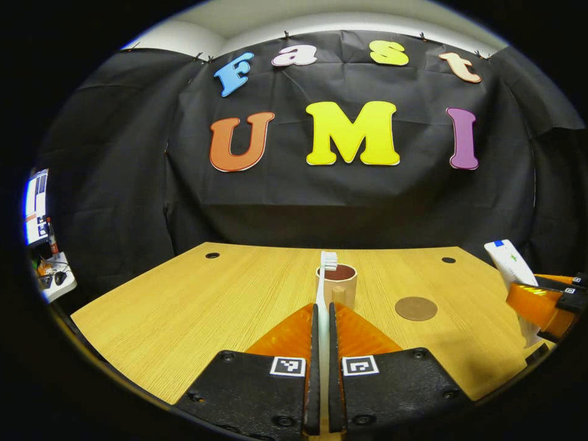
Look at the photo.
Input: Estimate the camera's range to the surface at (x=345, y=181). Use cm.
Output: About 64.6 centimetres.
Input: Quick one: how much further out is the coaster at (x=416, y=308) than the surface at (x=360, y=332) (cm)?
Output: About 20.0 centimetres.
Input: Find the distance between the surface at (x=385, y=120) and the camera. Use cm.
Output: About 57.1 centimetres.
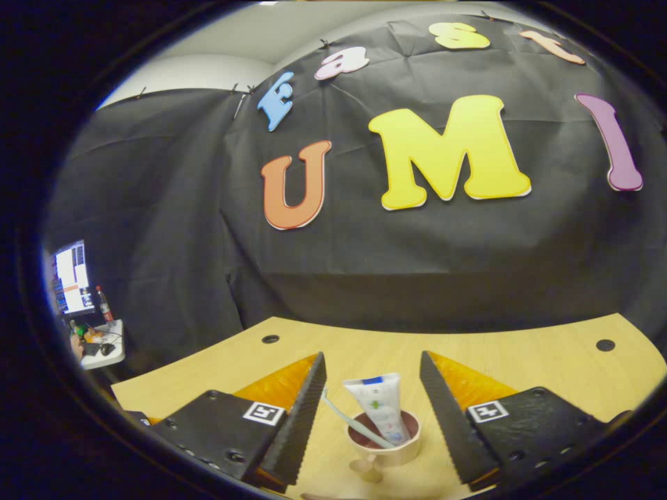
Input: Estimate the camera's range to the surface at (x=333, y=377). Use cm.
Output: About 36.0 centimetres.
Input: Quick one: how much further out is the surface at (x=199, y=219) than the surface at (x=420, y=272) (cm)?
Output: About 36.2 centimetres.
Input: Find the distance between the surface at (x=249, y=401) and the camera. Use cm.
Output: About 7.4 centimetres.
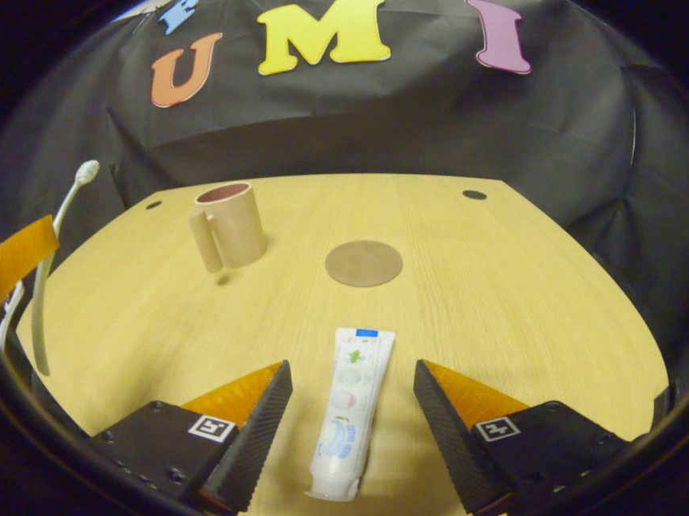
Input: Estimate the camera's range to the surface at (x=310, y=340). Use cm.
Output: About 19.8 centimetres.
Input: Quick one: how much further out is the surface at (x=333, y=345) than the toothpaste at (x=352, y=407) (cm)?
Output: About 5.5 centimetres.
Input: Find the distance between the coaster at (x=362, y=263) and the camera. Use cm.
Output: About 27.7 centimetres.
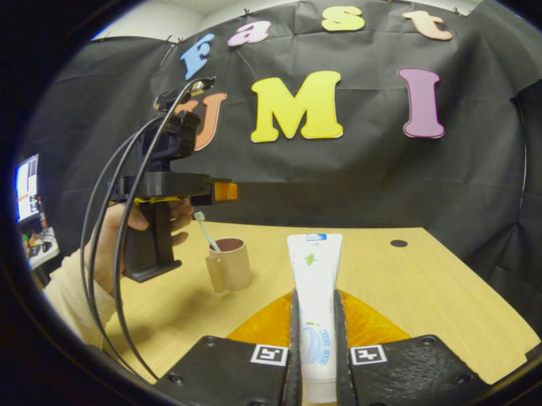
Input: Estimate the camera's range to the surface at (x=310, y=320). Use cm.
Output: About 10.5 centimetres.
Input: Quick one: how much further out is the surface at (x=443, y=133) than the counter at (x=452, y=311) (cm)?
Output: About 26.8 centimetres.
Input: Find the distance between the surface at (x=311, y=214) and the camera. Use cm.
Output: About 71.8 centimetres.
